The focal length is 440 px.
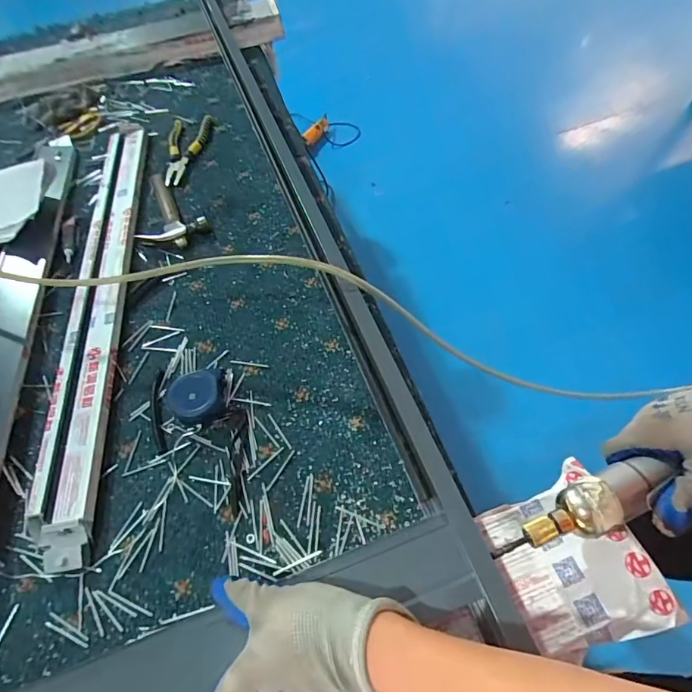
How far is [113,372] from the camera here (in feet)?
1.829

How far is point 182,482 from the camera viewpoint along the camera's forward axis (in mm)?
492

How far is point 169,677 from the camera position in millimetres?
334

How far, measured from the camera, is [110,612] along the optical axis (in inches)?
16.96

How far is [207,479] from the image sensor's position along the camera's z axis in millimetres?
493

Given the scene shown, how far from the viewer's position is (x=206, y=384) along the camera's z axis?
0.514m

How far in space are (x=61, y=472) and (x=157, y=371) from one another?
150 mm

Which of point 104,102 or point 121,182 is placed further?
point 104,102

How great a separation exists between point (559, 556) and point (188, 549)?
1.162 ft

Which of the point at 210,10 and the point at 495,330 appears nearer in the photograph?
the point at 210,10

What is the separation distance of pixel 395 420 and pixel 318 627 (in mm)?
191

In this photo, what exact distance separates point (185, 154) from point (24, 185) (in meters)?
0.252

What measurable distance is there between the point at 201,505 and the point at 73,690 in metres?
0.174

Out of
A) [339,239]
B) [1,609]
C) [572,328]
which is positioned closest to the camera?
[1,609]

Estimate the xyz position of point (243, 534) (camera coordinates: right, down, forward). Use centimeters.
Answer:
(-10.6, 19.5, 46.0)

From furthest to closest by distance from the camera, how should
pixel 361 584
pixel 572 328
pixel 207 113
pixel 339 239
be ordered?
pixel 572 328, pixel 207 113, pixel 339 239, pixel 361 584

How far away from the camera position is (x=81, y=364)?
0.553 meters

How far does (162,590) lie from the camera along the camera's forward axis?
1.439ft

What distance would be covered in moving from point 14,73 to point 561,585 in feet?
4.075

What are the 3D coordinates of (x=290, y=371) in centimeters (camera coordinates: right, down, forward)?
(-7.0, 3.2, 55.8)

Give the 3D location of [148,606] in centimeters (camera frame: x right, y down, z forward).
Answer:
(-19.2, 25.3, 43.2)

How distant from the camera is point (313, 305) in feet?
2.004

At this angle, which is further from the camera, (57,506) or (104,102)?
(104,102)
